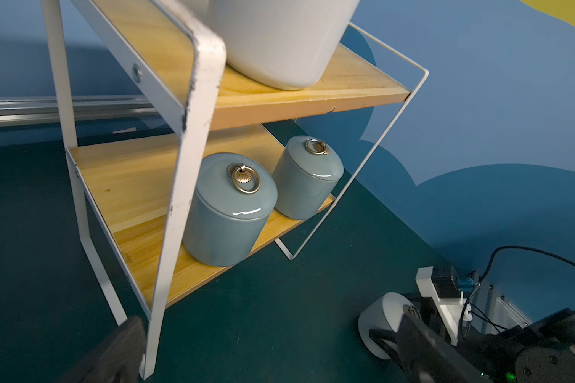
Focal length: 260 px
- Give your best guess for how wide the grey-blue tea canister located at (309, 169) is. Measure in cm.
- 6.8 cm
